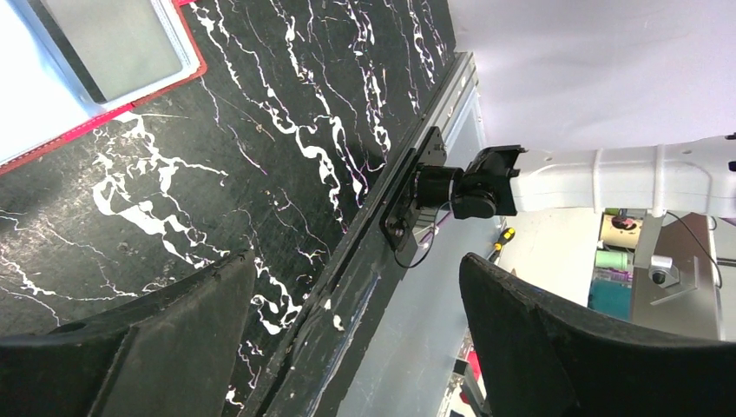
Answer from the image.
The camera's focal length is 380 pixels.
Q: Is a small leftward camera yaw a good way to centre the red cover seen at column 98, row 121?
A) yes
B) no
A: A) yes
Q: Trimming one side off the image so that the grey credit card seen at column 108, row 34 is cut out, which side goes, the right or left?
A) left
B) right
A: A) left
Q: If I poke the grey credit card seen at column 108, row 34 on its right side, will it slide toward the centre of the photo?
A) yes
B) no
A: B) no
